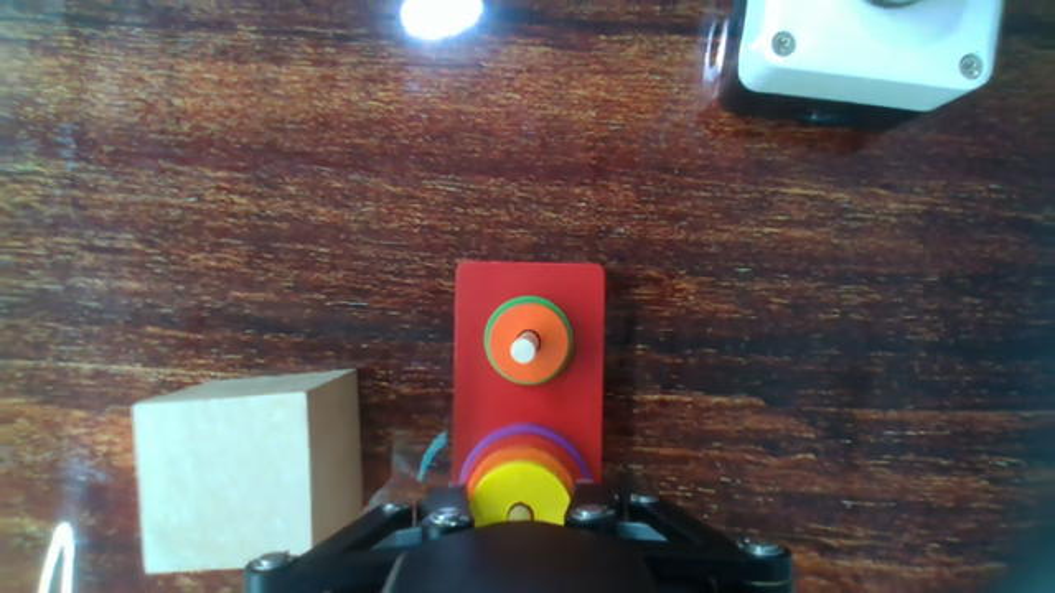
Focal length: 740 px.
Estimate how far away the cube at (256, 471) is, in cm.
26.5
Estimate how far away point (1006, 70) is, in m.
0.297
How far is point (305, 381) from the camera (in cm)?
27.8
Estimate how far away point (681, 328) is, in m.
0.303
